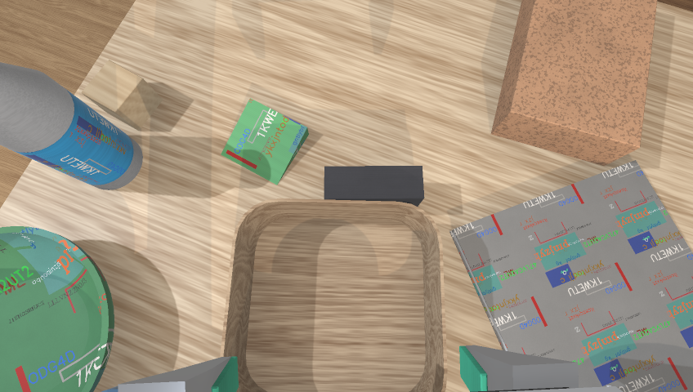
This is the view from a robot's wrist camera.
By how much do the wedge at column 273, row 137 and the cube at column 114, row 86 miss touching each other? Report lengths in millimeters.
About 76 mm
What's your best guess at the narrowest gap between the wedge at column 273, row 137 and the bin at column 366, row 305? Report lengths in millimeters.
About 29 mm
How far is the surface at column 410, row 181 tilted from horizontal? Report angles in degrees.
About 0°
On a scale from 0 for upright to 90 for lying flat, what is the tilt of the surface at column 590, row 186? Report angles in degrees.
About 90°
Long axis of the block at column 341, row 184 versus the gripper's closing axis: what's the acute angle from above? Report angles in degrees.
About 2°
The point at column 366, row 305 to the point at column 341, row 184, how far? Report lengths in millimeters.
About 97 mm
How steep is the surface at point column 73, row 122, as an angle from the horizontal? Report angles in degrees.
About 89°
